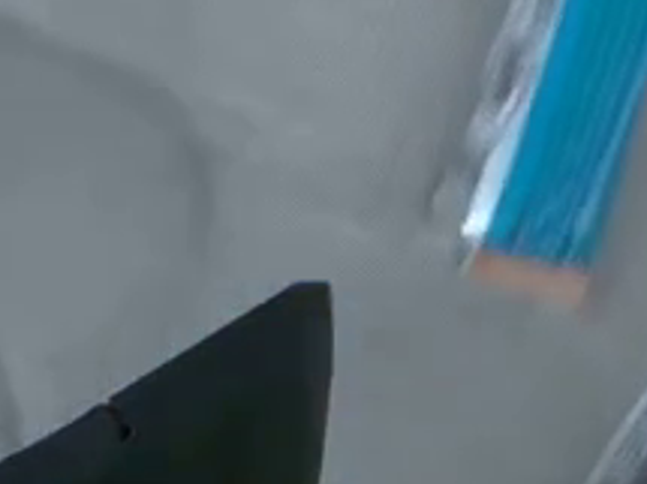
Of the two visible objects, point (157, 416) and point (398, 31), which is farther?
point (398, 31)

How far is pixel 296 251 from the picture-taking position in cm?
23.9

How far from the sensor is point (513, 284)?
232 mm

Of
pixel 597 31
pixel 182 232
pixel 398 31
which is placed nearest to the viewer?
pixel 597 31

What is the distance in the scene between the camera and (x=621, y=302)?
8.98 inches

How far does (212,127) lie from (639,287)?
4.21 inches

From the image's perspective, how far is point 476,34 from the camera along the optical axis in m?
0.212

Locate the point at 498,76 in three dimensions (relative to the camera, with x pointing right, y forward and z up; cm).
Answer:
(3.7, 20.4, 3.5)

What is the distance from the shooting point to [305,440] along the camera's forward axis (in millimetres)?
97

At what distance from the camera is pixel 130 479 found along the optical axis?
0.067 m

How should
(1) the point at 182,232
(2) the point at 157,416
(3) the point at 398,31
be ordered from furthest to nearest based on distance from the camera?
(1) the point at 182,232 > (3) the point at 398,31 > (2) the point at 157,416

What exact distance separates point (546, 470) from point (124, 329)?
11.1cm

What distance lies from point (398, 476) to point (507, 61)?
114 millimetres

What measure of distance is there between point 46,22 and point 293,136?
62mm

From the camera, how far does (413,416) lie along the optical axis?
25.0cm

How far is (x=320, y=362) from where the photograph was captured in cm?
10.0

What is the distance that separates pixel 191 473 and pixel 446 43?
0.160m

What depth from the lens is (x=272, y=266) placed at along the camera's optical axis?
242 millimetres

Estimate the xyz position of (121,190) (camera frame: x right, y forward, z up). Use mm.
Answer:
(-47, 242, 13)

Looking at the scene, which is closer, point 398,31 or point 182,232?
point 398,31

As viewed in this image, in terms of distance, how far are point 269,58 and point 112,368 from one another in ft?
0.299

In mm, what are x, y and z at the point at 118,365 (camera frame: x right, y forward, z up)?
(-50, 260, -30)

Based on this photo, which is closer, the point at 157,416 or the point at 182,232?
the point at 157,416
